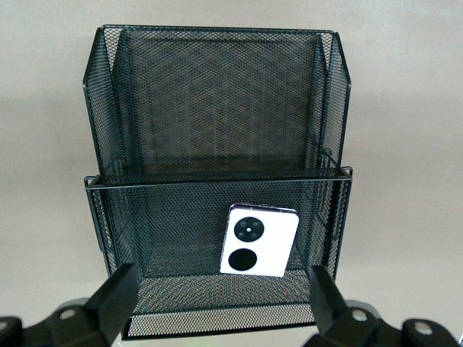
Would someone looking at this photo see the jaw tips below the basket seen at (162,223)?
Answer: yes
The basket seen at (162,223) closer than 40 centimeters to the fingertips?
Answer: yes
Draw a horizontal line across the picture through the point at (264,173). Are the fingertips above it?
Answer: no
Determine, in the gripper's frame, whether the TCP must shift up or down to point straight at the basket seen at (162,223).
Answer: down
